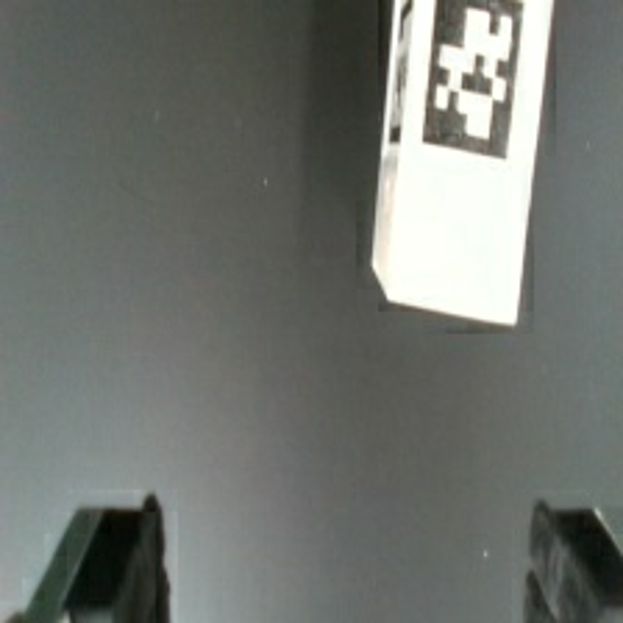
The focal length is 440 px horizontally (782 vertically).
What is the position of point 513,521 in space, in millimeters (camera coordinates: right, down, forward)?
(64, 39, 143)

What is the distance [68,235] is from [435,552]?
0.129m

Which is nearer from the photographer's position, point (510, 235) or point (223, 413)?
point (510, 235)

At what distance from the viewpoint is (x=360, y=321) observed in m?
0.137

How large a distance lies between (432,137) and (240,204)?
0.194 feet

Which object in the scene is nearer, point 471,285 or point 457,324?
point 471,285

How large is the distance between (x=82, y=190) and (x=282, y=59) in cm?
6.5

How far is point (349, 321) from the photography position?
13.7 cm

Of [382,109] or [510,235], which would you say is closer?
[510,235]

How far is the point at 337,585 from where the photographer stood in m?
0.146

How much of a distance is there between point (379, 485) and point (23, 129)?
0.126m

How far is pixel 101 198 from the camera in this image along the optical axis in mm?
134

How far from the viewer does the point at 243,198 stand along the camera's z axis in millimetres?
133

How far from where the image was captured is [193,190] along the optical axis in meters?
0.133

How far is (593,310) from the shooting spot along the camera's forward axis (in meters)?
0.136

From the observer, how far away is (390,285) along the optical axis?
10.7 cm

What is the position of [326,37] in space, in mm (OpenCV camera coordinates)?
(3, -44, 128)

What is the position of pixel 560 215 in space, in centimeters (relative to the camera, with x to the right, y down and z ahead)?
(7.4, -1.5, 13.3)

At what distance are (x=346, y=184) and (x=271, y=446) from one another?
5.2cm

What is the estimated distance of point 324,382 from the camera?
13.9cm
